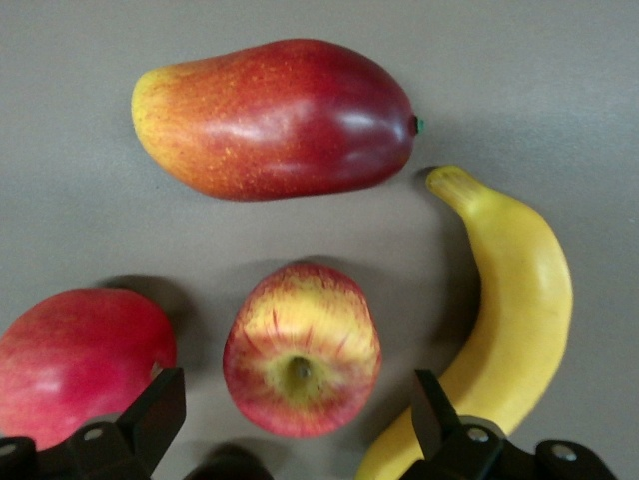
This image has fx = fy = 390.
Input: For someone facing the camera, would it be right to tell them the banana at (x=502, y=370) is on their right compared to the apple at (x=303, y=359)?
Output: no
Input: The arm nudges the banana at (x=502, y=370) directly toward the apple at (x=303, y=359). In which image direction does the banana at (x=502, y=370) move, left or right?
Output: left
